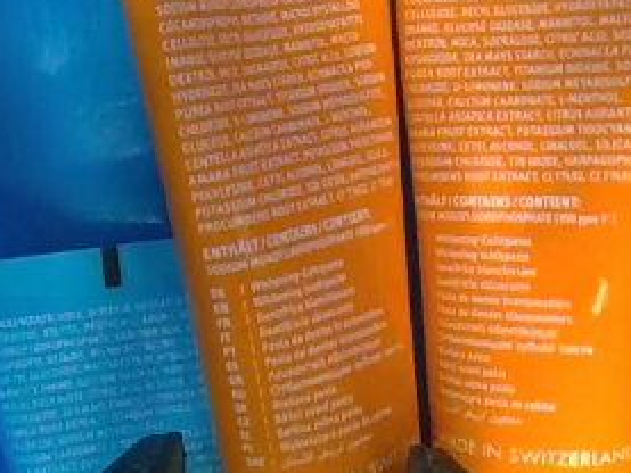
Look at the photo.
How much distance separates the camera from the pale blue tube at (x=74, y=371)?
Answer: around 15 cm
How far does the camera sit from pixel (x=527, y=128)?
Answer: around 14 cm
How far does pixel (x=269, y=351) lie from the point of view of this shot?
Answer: around 14 cm
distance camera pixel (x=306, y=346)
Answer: around 14 cm
